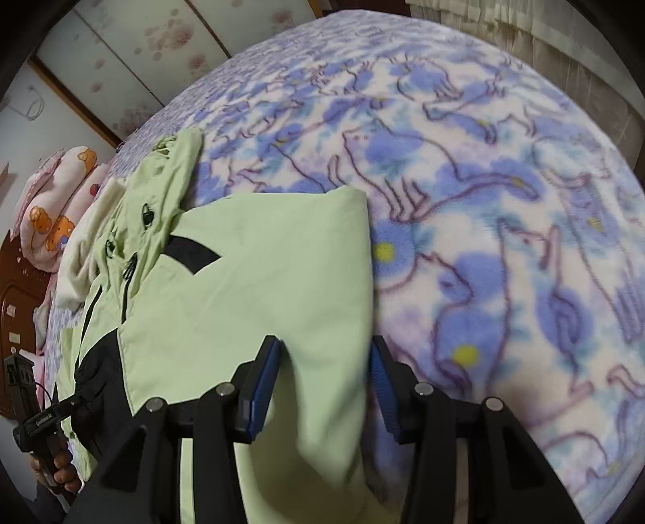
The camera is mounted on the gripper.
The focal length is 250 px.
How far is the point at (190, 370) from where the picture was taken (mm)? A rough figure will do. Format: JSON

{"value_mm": 153}

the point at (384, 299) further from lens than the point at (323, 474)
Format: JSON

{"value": true}

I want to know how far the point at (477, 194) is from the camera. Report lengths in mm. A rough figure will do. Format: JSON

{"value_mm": 124}

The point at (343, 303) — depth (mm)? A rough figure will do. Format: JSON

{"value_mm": 122}

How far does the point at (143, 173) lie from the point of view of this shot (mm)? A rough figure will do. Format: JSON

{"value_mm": 288}

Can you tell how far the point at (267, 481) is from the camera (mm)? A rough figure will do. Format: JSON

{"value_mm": 93}

